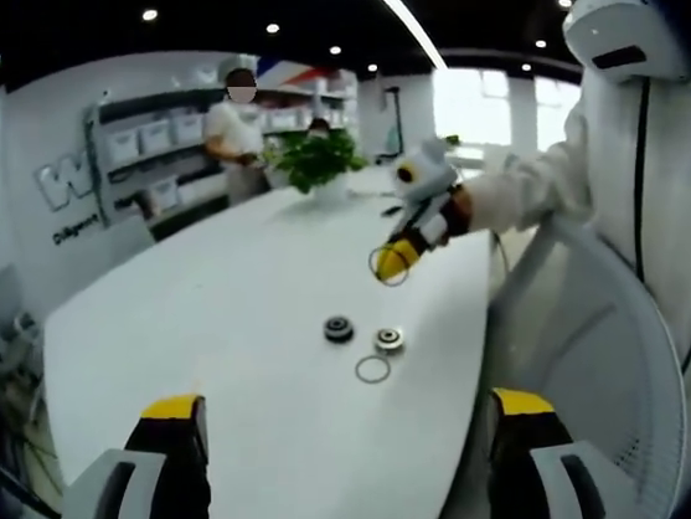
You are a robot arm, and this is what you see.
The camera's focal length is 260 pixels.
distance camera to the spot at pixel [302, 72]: 349.8 centimeters
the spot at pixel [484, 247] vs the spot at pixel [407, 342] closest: the spot at pixel [407, 342]
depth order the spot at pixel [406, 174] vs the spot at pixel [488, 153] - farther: the spot at pixel [488, 153]
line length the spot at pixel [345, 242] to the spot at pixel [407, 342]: 38.1 centimeters
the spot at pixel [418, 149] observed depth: 30.3 centimeters
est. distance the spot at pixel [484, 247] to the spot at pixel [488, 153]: 490.2 centimeters
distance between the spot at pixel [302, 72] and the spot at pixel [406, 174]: 441.5 centimeters
